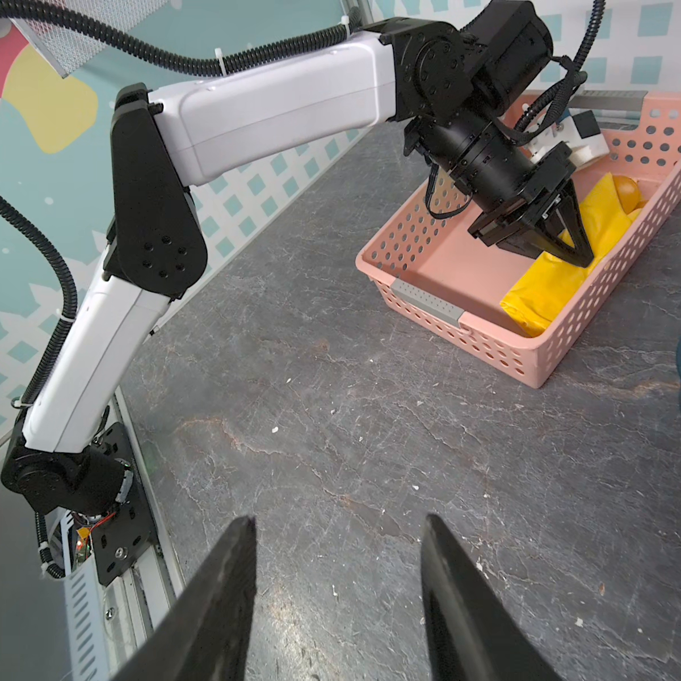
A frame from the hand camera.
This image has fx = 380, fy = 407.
the pink basket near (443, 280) sideways correction: Right: 13.1 cm.
axial distance tip to the pink basket: 36.3 cm.
